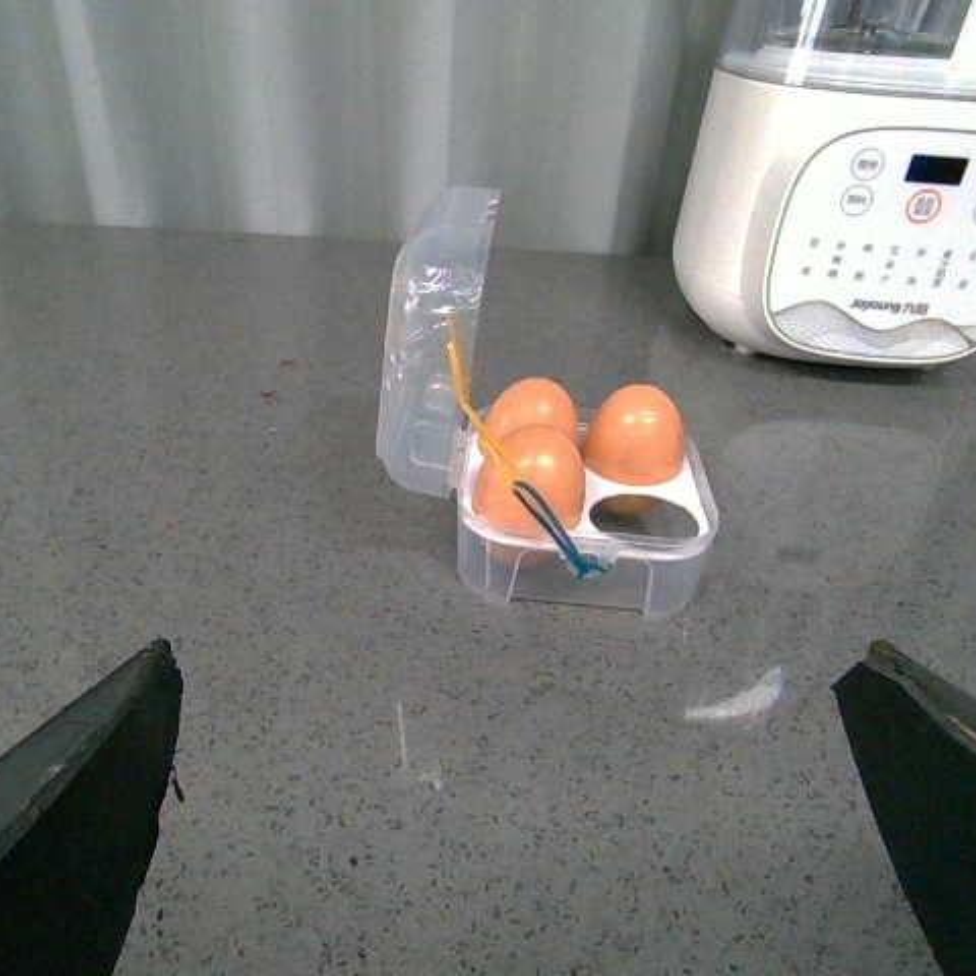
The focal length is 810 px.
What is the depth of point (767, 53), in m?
0.495
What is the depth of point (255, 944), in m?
0.201
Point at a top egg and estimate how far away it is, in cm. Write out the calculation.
Position in the image: (635, 432)
Edges: (634, 385), (634, 484)
Span in the image = 484 - 385 = 99 px
True span ≈ 4.3 cm
Distance from the camera = focal length × true span / span in the image = 810 × 4.3 / 99 = 35.2 cm
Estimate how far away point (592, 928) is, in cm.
20.7
